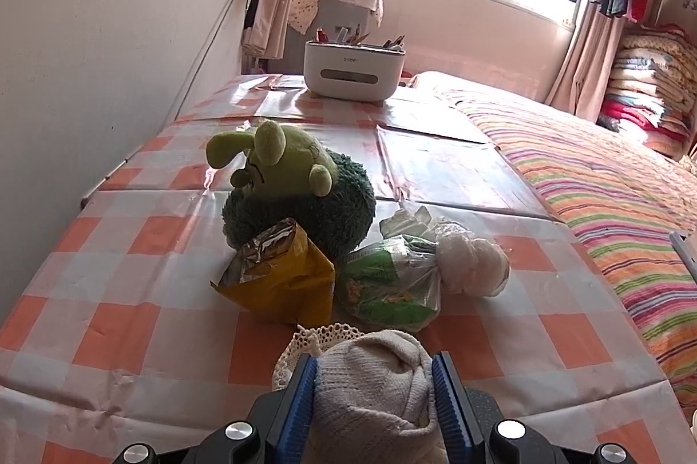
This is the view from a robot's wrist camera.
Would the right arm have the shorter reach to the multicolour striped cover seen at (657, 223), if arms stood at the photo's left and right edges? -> yes
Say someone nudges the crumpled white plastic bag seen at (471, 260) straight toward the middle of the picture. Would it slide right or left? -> left
